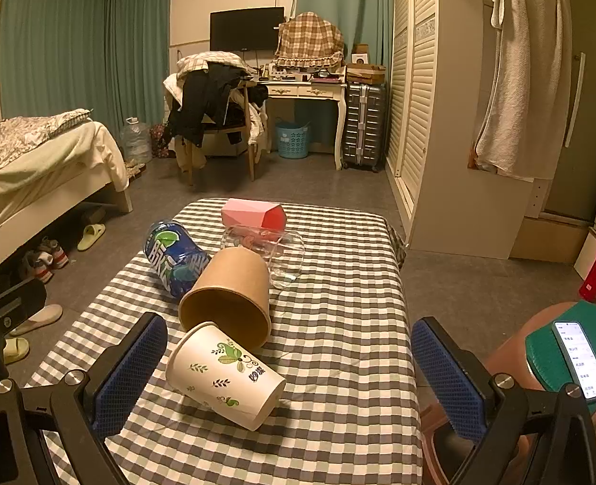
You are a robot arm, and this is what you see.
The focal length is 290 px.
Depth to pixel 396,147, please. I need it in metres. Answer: about 1.98 m
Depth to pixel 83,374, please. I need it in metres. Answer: about 0.06 m
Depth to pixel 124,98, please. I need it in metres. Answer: about 2.74 m
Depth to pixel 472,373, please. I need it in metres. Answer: about 0.07 m
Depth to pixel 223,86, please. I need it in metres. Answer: about 1.40 m
